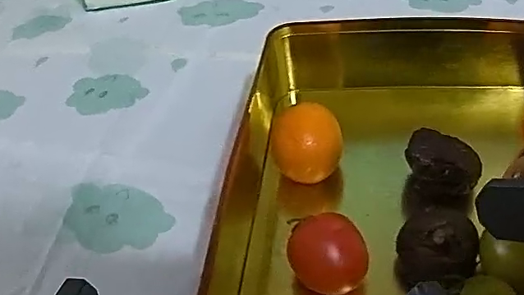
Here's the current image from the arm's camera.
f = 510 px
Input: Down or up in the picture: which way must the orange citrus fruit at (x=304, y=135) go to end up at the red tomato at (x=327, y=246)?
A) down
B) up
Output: A
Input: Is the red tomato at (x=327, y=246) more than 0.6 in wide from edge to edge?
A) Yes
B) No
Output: A
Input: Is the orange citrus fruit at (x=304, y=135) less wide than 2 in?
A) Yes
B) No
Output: A
